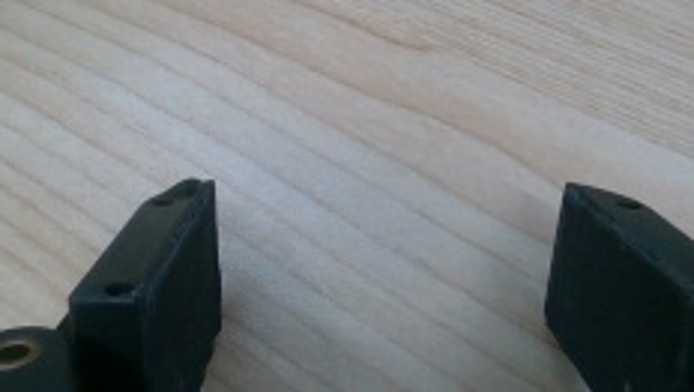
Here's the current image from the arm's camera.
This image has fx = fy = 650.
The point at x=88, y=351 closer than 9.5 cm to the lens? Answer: yes
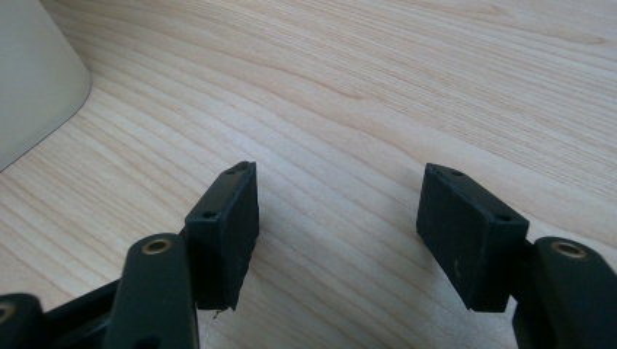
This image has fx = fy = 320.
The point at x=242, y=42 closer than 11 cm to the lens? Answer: no
